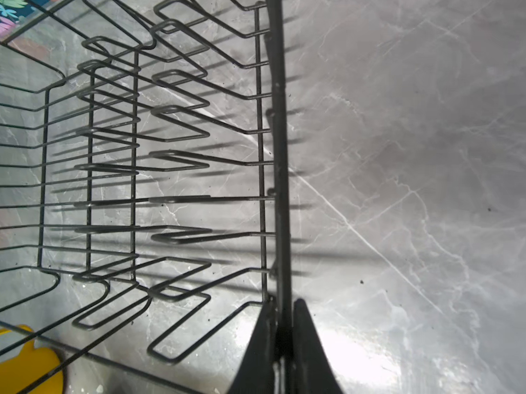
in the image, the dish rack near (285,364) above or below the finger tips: Below.
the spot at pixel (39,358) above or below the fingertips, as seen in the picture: Below.
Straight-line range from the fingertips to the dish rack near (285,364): 21 mm.
